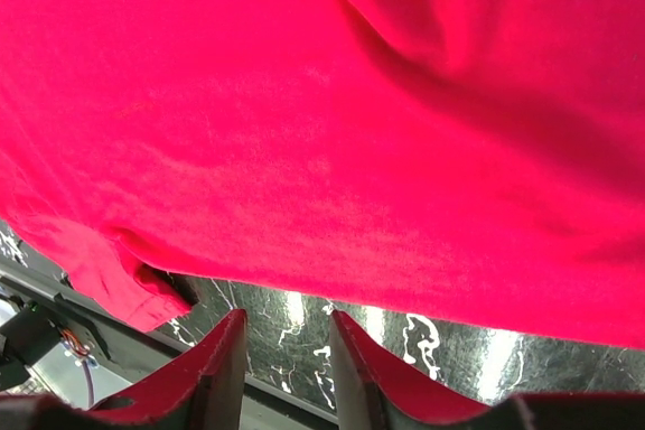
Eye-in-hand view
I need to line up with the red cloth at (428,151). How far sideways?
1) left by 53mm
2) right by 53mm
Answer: 2
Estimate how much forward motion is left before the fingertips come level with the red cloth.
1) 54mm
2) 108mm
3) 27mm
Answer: 1
